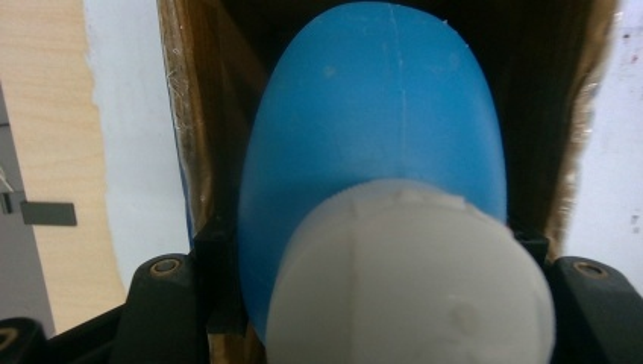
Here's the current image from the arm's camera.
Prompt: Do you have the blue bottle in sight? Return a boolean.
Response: True

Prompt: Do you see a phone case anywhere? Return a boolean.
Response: False

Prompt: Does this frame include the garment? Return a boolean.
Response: False

